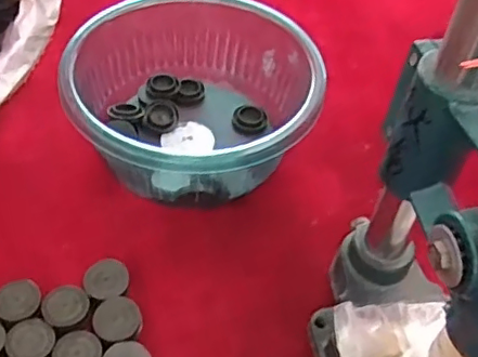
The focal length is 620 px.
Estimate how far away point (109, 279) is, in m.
0.451
